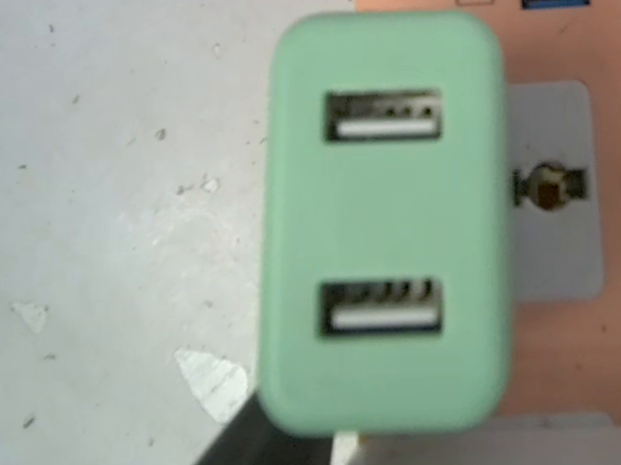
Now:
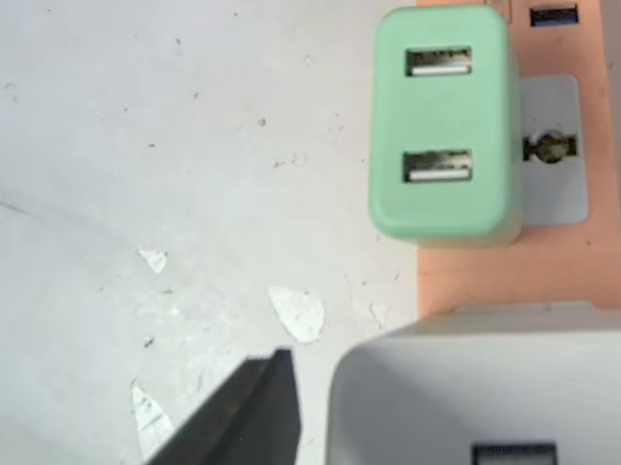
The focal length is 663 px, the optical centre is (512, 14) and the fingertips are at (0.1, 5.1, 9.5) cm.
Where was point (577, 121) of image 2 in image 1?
[587, 149]
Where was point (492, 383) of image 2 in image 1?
out of view
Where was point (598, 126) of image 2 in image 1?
[618, 156]
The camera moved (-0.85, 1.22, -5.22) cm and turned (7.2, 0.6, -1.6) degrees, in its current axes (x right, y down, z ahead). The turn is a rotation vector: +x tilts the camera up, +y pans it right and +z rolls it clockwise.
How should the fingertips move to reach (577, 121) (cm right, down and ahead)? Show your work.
Match in image 1: (587, 149)
Lens distortion: small
Without the rotation = (587, 149) rotated by (-7.2, -0.6, 1.6) degrees = (577, 240)
Shift in y = 240 - 121 = 119 px
Pixels from centre = 240 - 14 = 226 px
Depth = (focal length * move down - pixels from centre * move ahead) / shift = (663 * 1.22 - 226 * (-5.22)) / 119 = (808.86 - (-1179.72)) / 119 = 1988.58 / 119 = 16.7 cm
Right of the camera ~ 1.6 cm
Down from the camera ~ 2.5 cm
Offset = (right, down, depth) - fingertips = (1.6, 2.5, 16.7) - (0.1, 5.1, 9.5) = (1.5, -2.6, 7.2) cm
Would the fingertips close on that exact spot? no
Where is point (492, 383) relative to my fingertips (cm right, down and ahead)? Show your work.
Match in image 1: out of view, so can't triangulate
Estimated depth ~ 9.1 cm
Right of the camera ~ -0.3 cm
Down from the camera ~ 4.8 cm
Offset = (right, down, depth) - fingertips = (-0.3, 4.8, 9.1) - (0.1, 5.1, 9.5) = (-0.4, -0.3, -0.4) cm
Would the fingertips close on that exact spot? yes
